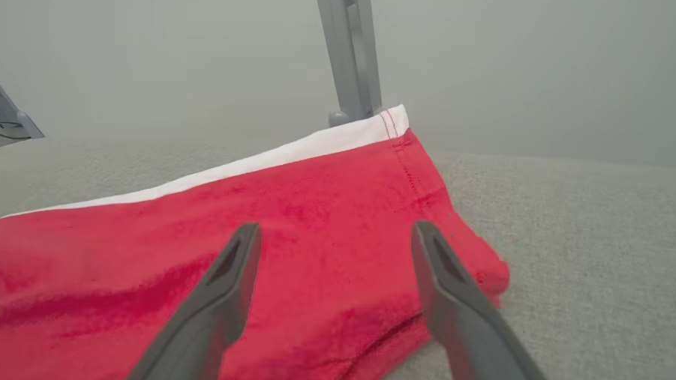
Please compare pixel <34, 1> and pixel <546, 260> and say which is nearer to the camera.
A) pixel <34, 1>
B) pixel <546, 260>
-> B
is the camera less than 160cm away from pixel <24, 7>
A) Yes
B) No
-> A
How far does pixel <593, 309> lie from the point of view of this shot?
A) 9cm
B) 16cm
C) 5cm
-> B
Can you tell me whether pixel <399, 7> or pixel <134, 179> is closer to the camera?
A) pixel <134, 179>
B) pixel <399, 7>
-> A
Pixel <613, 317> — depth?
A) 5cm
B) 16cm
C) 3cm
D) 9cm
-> B
